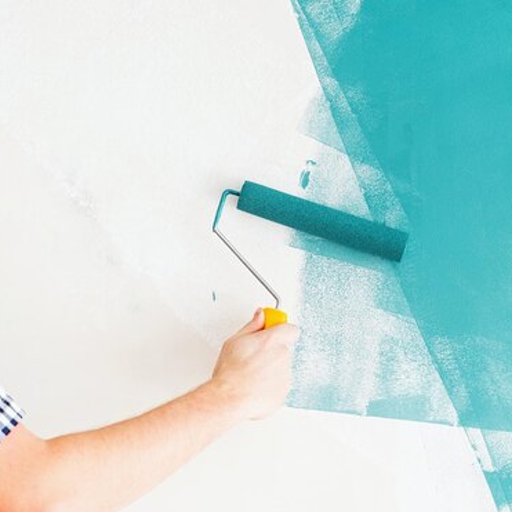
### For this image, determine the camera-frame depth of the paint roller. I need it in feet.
5.5 feet

